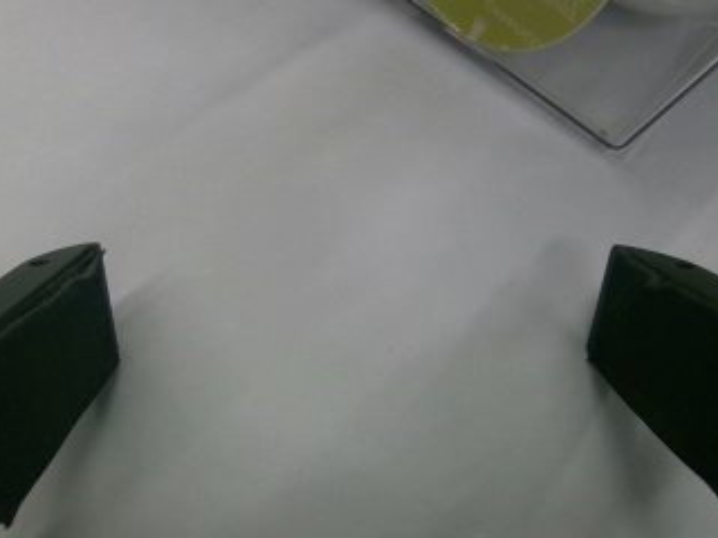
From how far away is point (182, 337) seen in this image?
9.4 centimetres

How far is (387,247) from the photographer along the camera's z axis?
0.347 ft

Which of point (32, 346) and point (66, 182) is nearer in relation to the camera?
point (32, 346)

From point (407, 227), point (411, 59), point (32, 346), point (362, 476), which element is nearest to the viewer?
point (32, 346)

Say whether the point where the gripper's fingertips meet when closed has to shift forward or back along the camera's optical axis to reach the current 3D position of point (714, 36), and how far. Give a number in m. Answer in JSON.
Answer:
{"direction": "forward", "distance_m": 0.027}

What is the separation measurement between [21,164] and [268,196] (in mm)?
59

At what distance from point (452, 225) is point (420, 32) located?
5.9 centimetres

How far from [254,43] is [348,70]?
0.087ft

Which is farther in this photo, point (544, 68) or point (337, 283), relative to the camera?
point (544, 68)

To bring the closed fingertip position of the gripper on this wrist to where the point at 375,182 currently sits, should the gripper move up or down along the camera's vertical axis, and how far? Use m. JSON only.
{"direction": "up", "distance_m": 0.026}

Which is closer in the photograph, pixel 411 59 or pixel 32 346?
pixel 32 346

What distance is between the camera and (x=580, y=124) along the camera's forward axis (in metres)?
0.124

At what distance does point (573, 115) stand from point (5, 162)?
0.451 ft

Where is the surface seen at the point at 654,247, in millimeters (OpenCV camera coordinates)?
(64, -5, 112)

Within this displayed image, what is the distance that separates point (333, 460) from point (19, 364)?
0.054 metres

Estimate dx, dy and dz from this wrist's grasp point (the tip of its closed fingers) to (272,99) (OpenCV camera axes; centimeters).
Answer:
(-2.3, -4.9, 0.7)

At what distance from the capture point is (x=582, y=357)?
0.329ft

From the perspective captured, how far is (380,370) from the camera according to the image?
0.312ft

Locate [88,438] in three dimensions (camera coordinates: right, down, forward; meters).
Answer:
(-0.050, 0.031, 0.085)

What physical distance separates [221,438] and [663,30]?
0.508ft

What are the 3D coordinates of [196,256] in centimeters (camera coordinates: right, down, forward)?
(-3.5, -0.3, 10.1)

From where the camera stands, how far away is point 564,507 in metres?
0.089

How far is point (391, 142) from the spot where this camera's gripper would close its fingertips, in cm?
3.8

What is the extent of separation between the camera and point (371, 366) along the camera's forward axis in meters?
0.095

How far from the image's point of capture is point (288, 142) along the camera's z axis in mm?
115

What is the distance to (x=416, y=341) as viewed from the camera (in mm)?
98

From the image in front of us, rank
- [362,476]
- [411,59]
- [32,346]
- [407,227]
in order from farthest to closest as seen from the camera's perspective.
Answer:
[411,59] > [407,227] > [362,476] > [32,346]
